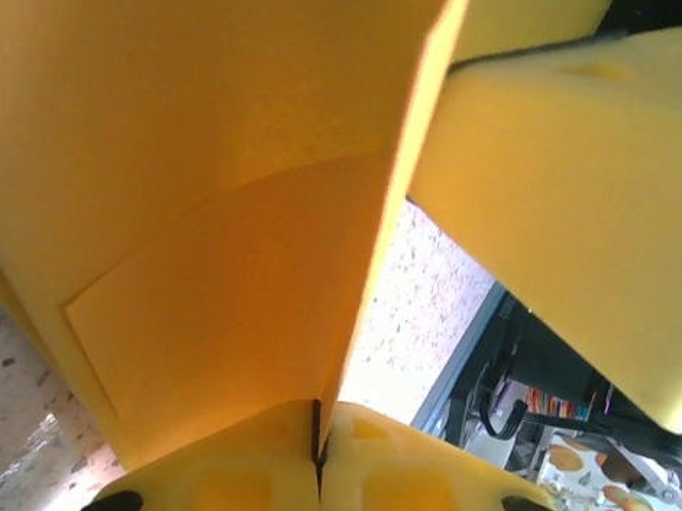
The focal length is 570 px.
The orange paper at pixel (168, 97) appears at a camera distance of 0.058 metres.
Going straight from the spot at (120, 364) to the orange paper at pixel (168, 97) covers 0.042 metres.
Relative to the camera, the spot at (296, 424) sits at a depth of 0.081 metres.
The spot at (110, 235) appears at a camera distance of 0.068 metres.
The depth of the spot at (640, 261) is 0.053 metres.
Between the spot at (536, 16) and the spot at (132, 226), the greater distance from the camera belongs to the spot at (536, 16).
